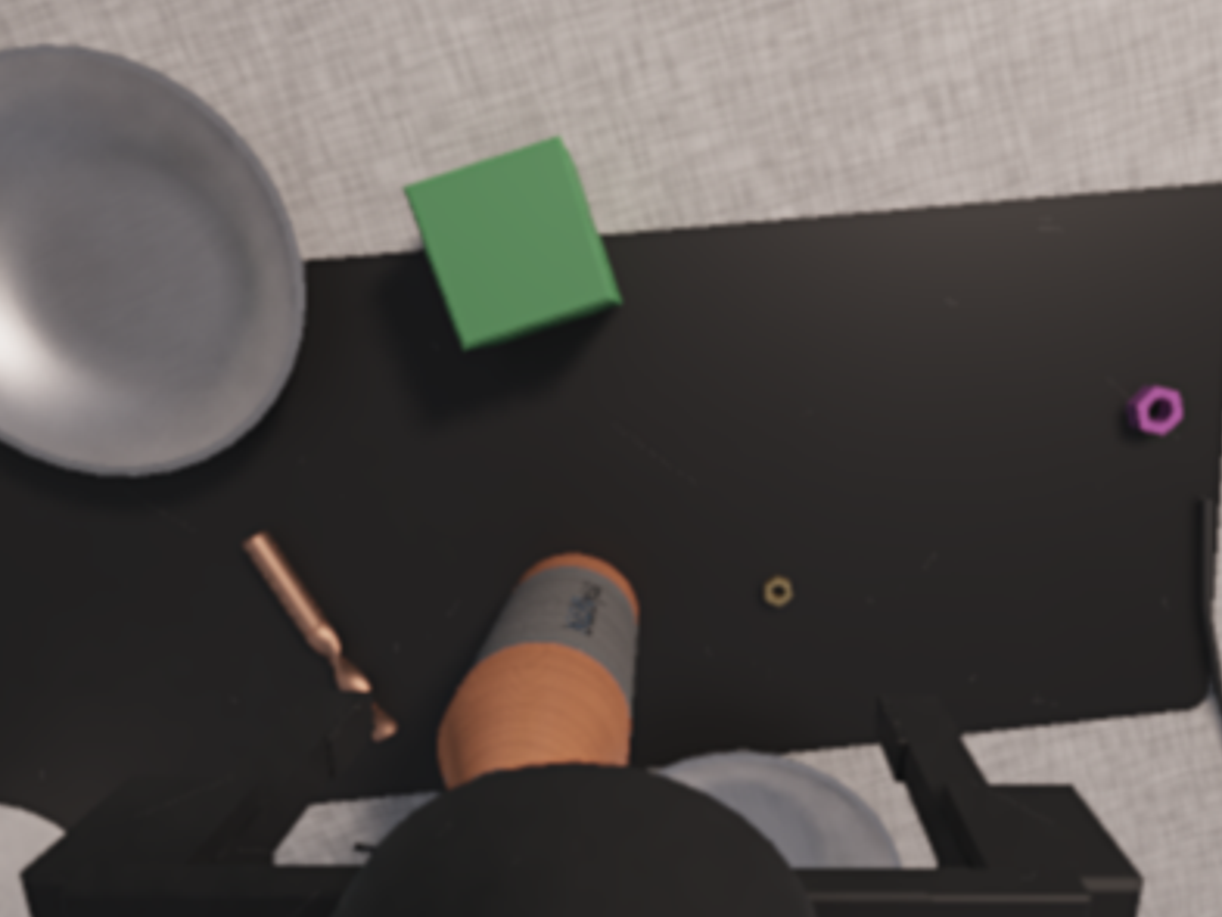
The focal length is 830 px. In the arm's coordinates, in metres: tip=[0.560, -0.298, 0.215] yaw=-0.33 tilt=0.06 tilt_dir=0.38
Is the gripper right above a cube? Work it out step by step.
Cube: at (514, 244)
Going straight down, the gripper lands at: (642, 526)
Error right in the image ≈ -0.038 m
Error up in the image ≈ 0.100 m
Image right, in the arm's axes = (cos(yaw), sin(yaw)) = (cos(-0.33), sin(-0.33)) = (0.946, -0.324)
Image up, in the arm's axes = (-sin(yaw), cos(yaw)) = (0.324, 0.946)
Move = error right × image right + error up × image up = -0.038 × (0.946, -0.324) + 0.100 × (0.324, 0.946) = (-0.004, 0.107) m
Target = tip + move = (0.560, -0.298) + (-0.004, 0.107) = (0.556, -0.191) m
Length of the move = √((-0.004)² + 0.107²) = 0.107 m
Lined up (within 0.02 m)? 0.107 ≥ 0.02, so no
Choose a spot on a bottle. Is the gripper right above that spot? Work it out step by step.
Bottle: at (548, 676)
Going straight down, the gripper lands at: (642, 526)
Error right in the image ≈ -0.022 m
Error up in the image ≈ -0.013 m
Image right, in the arm's axes = (cos(yaw), sin(yaw)) = (cos(-0.33), sin(-0.33)) = (0.946, -0.324)
Image up, in the arm's axes = (-sin(yaw), cos(yaw)) = (0.324, 0.946)
Move = error right × image right + error up × image up = -0.022 × (0.946, -0.324) + (-0.013) × (0.324, 0.946) = (-0.025, -0.005) m
Target = tip + move = (0.560, -0.298) + (-0.025, -0.005) = (0.535, -0.303) m
Length of the move = √((-0.025)² + (-0.005)²) = 0.025 m
Lined up (within 0.02 m)? 0.025 ≥ 0.02, so no
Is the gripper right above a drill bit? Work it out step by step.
Drill bit: at (309, 620)
Going straight down, the gripper lands at: (642, 526)
Error right in the image ≈ -0.127 m
Error up in the image ≈ -0.035 m
Image right, in the arm's axes = (cos(yaw), sin(yaw)) = (cos(-0.33), sin(-0.33)) = (0.946, -0.324)
Image up, in the arm's axes = (-sin(yaw), cos(yaw)) = (0.324, 0.946)
Move = error right × image right + error up × image up = -0.127 × (0.946, -0.324) + (-0.035) × (0.324, 0.946) = (-0.131, 0.008) m
Target = tip + move = (0.560, -0.298) + (-0.131, 0.008) = (0.429, -0.290) m
Length of the move = √((-0.131)² + 0.008²) = 0.131 m
Lined up (within 0.02 m)? 0.131 ≥ 0.02, so no
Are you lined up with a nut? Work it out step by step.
Nut: at (1164, 414)
Going straight down, the gripper lands at: (642, 526)
Error right in the image ≈ 0.202 m
Error up in the image ≈ 0.047 m
Image right, in the arm's axes = (cos(yaw), sin(yaw)) = (cos(-0.33), sin(-0.33)) = (0.946, -0.324)
Image up, in the arm's axes = (-sin(yaw), cos(yaw)) = (0.324, 0.946)
Move = error right × image right + error up × image up = 0.202 × (0.946, -0.324) + 0.047 × (0.324, 0.946) = (0.206, -0.021) m
Target = tip + move = (0.560, -0.298) + (0.206, -0.021) = (0.766, -0.319) m
Length of the move = √(0.206² + (-0.021)²) = 0.207 m
Lined up (within 0.02 m)? 0.207 ≥ 0.02, so no
